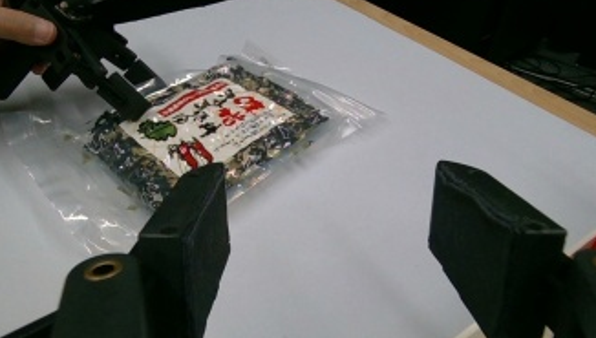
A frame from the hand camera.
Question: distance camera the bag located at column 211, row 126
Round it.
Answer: 35 cm.

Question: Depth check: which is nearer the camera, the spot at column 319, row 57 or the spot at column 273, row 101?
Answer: The spot at column 273, row 101.

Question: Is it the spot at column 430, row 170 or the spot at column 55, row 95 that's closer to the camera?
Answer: The spot at column 430, row 170.

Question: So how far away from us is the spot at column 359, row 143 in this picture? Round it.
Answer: 36 cm.

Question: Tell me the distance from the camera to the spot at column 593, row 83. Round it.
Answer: 177 cm.

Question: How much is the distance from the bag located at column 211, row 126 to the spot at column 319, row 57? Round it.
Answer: 19 cm.

